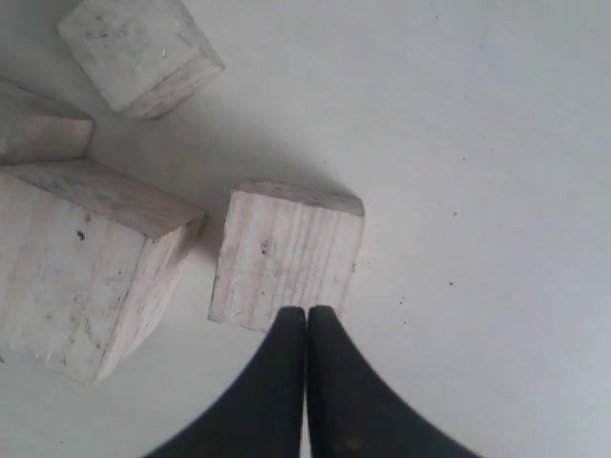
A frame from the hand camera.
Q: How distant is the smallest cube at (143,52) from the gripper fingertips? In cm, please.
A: Something like 11.7 centimeters.
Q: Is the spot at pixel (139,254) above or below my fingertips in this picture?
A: The spot at pixel (139,254) appears above the fingertips in the picture.
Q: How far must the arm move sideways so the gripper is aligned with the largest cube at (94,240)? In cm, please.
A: Roughly 7.1 centimeters to the left for the largest cube at (94,240).
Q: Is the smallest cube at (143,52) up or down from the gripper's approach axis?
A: In the gripper frame, the vertical direction toward the smallest cube at (143,52) is up.
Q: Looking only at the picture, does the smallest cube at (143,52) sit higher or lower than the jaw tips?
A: The smallest cube at (143,52) is higher in the picture.
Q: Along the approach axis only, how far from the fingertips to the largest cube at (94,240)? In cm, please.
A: Something like 4.7 centimeters.
